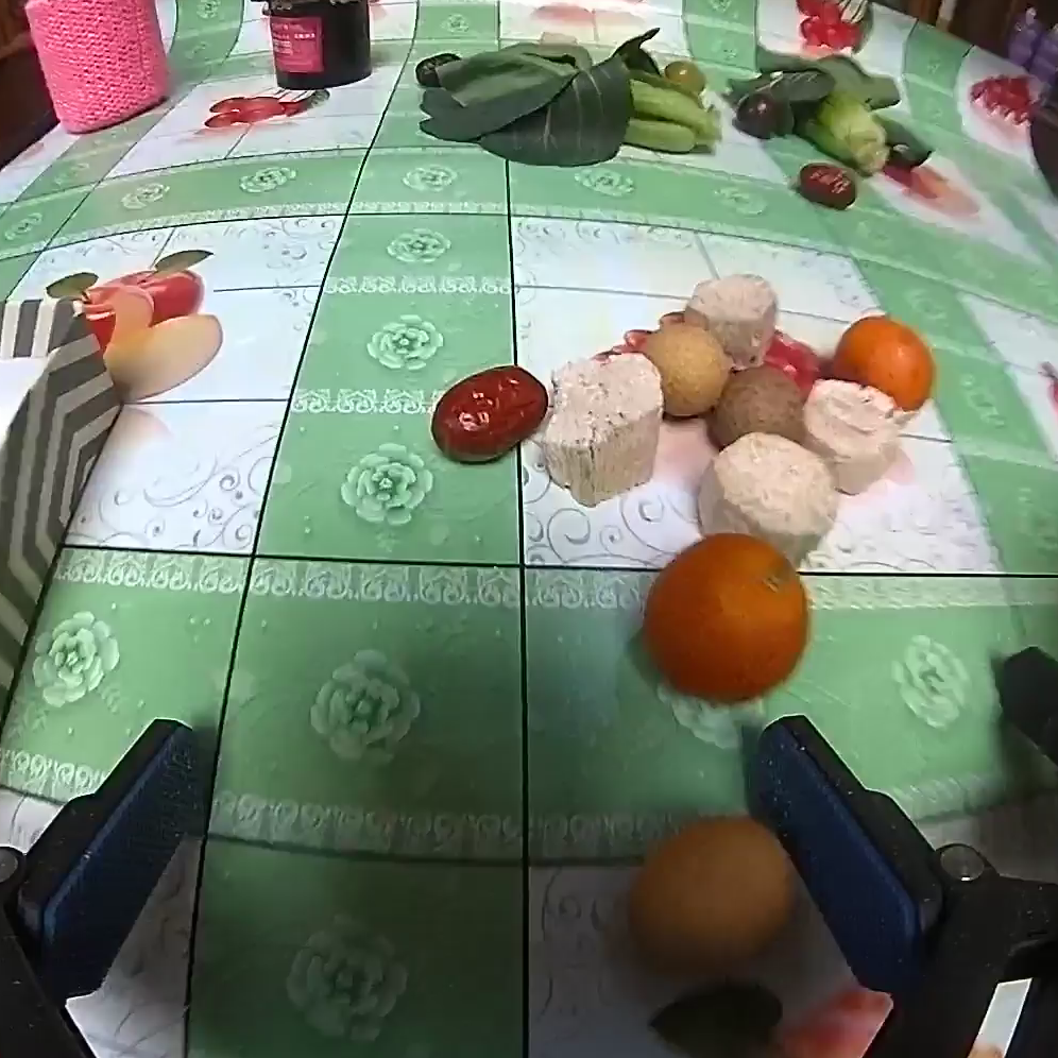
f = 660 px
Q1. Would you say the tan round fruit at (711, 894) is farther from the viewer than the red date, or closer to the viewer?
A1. closer

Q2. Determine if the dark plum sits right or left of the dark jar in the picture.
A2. right

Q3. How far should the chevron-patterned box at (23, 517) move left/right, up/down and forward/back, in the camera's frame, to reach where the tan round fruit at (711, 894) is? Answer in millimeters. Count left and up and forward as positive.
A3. [-134, -57, -35]

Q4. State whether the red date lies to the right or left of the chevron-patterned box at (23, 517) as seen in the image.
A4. right

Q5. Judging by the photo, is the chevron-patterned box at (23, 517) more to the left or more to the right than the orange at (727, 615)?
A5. left

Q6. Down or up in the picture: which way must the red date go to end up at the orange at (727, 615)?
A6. down

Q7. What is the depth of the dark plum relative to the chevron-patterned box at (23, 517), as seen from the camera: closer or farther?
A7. farther

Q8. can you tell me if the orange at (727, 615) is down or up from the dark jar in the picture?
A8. down

